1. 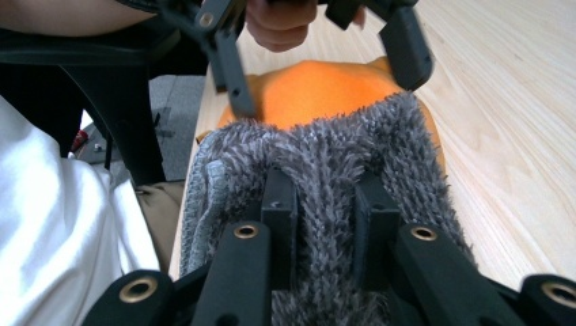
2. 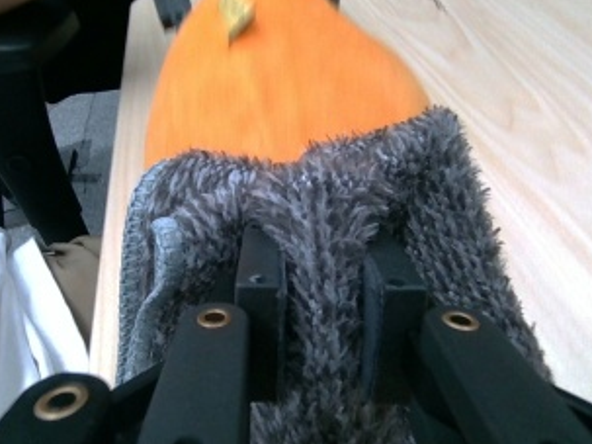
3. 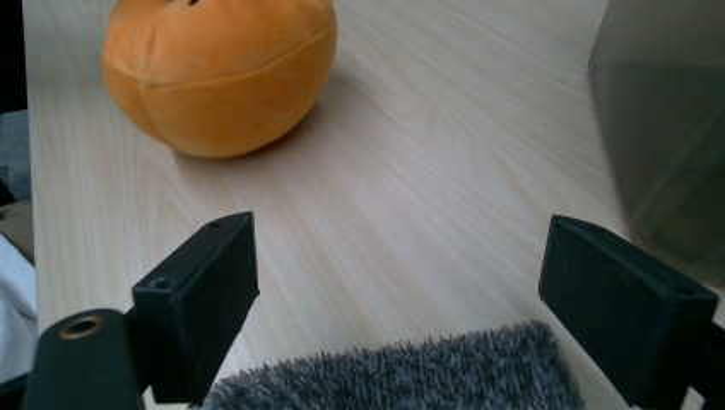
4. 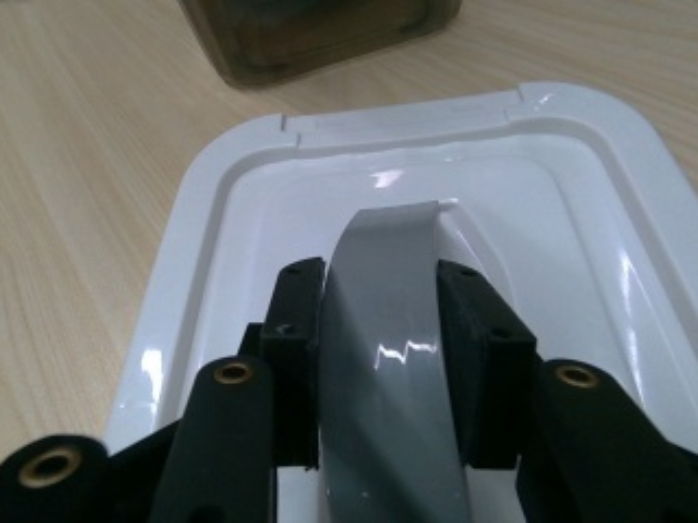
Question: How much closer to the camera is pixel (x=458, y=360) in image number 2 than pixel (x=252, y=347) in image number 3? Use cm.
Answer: 10.3

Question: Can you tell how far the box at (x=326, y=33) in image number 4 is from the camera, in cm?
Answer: 21.3

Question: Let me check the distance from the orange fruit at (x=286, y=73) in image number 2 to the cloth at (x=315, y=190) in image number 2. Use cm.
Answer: 4.3

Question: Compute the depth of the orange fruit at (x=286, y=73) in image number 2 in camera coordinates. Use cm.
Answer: 11.1

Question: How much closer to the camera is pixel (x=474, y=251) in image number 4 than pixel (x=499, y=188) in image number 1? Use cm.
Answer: 5.8

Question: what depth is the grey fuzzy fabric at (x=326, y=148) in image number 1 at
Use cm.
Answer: 8.6

